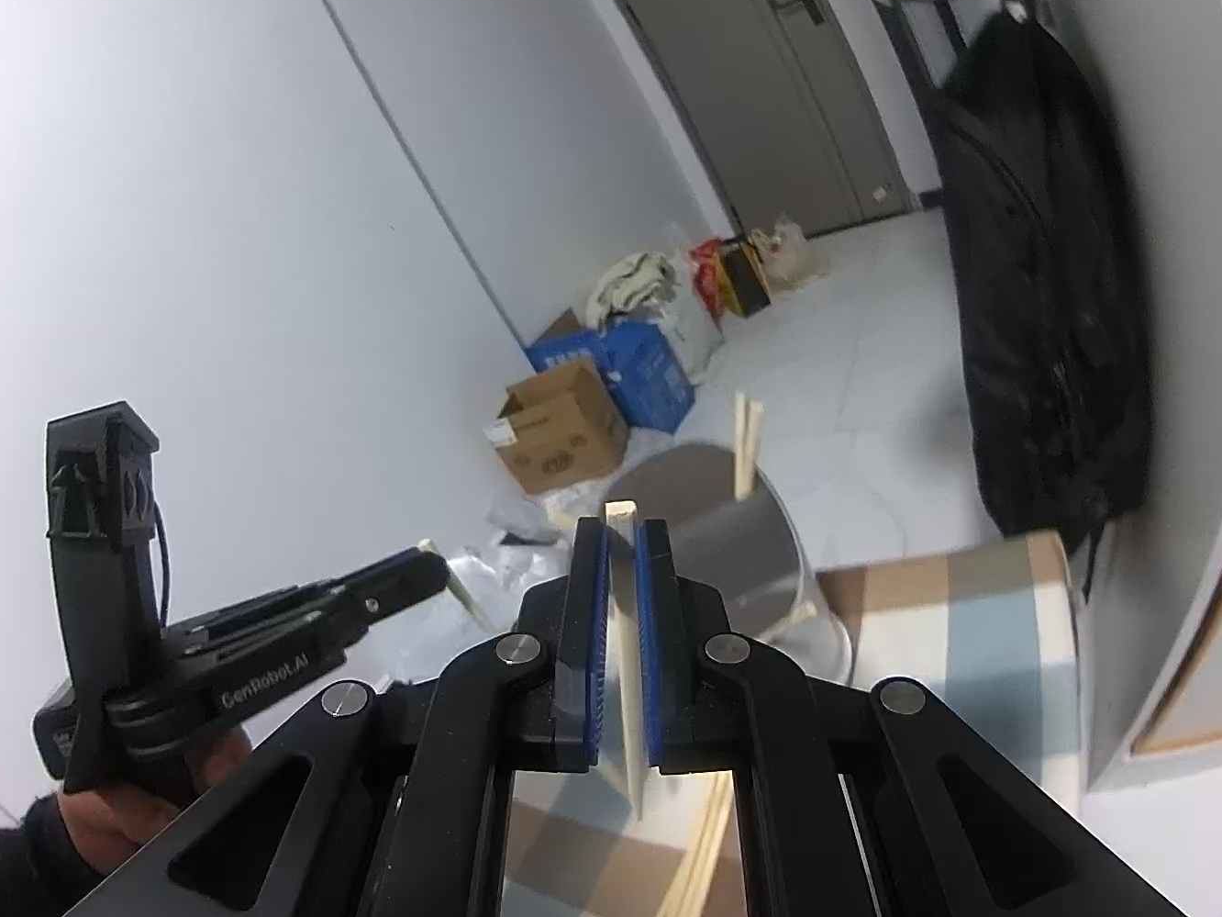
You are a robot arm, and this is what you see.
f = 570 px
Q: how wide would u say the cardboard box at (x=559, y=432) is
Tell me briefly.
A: The breadth of the cardboard box at (x=559, y=432) is about 0.30 m.
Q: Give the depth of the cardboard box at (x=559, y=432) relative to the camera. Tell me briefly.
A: The cardboard box at (x=559, y=432) sits 1.28 m from the camera.
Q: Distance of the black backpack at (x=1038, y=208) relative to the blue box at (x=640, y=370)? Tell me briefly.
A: From the blue box at (x=640, y=370) to the black backpack at (x=1038, y=208) it is 1.25 m.
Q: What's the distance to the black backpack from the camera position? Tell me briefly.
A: The black backpack lies at roughly 0.27 m from the camera.
